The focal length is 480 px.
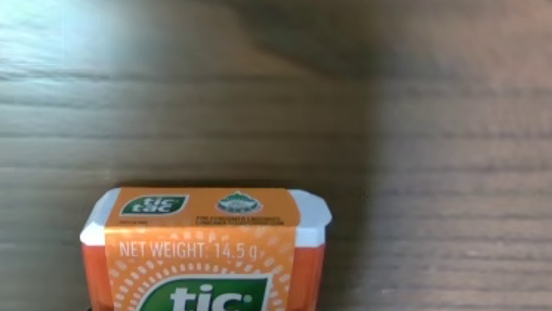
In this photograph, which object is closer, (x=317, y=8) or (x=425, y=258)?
(x=317, y=8)

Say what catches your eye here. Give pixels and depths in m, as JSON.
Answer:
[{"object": "orange candy box", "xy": [207, 310], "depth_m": 0.075}]

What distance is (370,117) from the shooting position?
0.317ft

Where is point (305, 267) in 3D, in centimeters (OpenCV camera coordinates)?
(0.4, 1.7, 7.7)

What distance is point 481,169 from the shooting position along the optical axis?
0.105 metres

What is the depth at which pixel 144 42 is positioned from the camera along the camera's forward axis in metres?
0.082

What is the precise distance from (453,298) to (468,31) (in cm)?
5.7

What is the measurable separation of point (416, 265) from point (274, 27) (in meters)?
0.060

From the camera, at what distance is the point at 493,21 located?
0.096 metres

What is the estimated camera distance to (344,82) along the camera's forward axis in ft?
0.305

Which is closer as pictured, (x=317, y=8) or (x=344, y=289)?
(x=317, y=8)

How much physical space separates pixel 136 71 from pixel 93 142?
0.016 m

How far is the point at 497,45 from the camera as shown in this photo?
0.098 meters

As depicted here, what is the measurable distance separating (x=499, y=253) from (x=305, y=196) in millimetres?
51

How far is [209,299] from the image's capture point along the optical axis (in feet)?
0.245

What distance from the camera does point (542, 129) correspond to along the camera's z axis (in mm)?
106

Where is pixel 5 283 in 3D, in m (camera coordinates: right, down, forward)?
(-0.055, 0.026, 0.089)
